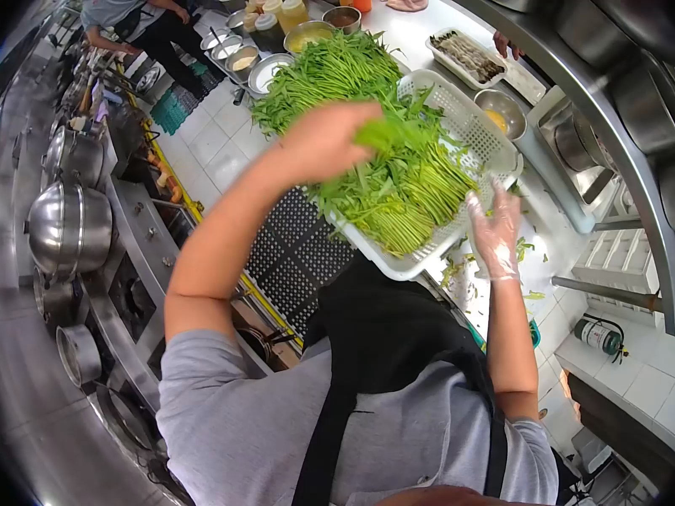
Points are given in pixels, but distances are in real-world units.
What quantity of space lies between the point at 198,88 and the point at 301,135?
2298mm

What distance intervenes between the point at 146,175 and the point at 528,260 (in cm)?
291.1

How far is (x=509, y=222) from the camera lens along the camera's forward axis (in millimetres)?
370

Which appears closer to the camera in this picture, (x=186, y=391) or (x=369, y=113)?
(x=186, y=391)

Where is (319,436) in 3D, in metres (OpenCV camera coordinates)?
(-0.017, 0.160, 0.184)

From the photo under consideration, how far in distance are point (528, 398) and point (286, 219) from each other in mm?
1497

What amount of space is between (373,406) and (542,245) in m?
0.664

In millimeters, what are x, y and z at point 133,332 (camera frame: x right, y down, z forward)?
(-917, 358, 857)

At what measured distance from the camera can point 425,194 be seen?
1.830 ft

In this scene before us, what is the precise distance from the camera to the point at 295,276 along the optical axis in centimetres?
157.2

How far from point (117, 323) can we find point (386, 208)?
130.7 cm

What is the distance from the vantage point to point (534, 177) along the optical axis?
1.851 ft

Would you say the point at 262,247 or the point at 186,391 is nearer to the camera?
the point at 186,391

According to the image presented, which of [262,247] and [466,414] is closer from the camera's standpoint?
[466,414]

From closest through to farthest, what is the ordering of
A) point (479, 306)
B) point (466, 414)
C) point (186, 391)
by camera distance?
1. point (186, 391)
2. point (466, 414)
3. point (479, 306)

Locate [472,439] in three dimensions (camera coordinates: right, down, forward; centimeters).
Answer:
(13.8, 19.6, 19.0)

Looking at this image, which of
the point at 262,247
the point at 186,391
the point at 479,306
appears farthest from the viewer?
the point at 262,247

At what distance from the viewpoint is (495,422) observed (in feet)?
0.706

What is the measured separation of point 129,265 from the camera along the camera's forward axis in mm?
846

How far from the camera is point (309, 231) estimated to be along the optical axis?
1537 millimetres

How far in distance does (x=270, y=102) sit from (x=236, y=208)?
0.370 meters

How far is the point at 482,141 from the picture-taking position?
0.537 meters

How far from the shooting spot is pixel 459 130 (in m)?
0.576
